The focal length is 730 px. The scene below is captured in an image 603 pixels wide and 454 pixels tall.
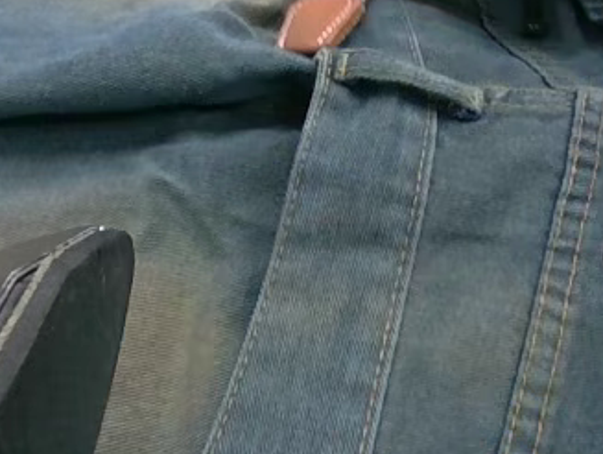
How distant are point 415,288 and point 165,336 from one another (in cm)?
7.7

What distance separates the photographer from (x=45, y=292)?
0.073 m

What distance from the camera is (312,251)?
230 mm

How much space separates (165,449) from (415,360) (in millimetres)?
73

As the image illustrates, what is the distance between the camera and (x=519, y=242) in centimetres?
23.2

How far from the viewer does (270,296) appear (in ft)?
0.730

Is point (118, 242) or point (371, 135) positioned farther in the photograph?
point (371, 135)

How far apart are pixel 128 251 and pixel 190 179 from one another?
147 mm

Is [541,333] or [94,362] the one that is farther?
[541,333]

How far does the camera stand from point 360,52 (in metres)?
0.251

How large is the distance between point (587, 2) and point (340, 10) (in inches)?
4.04

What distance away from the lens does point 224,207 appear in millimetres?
243

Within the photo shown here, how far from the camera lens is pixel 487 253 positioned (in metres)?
0.231

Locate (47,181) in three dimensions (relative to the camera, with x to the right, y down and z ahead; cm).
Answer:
(-8.6, -1.5, 24.9)

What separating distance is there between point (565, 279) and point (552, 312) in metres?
0.013

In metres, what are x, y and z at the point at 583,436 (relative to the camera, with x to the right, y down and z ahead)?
(0.077, 0.057, 0.195)

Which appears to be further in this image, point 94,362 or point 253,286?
point 253,286

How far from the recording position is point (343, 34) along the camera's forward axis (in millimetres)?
273

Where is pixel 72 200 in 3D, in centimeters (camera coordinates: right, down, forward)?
(-7.6, -0.9, 24.4)

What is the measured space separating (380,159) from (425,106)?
26mm

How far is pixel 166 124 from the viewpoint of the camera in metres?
0.262
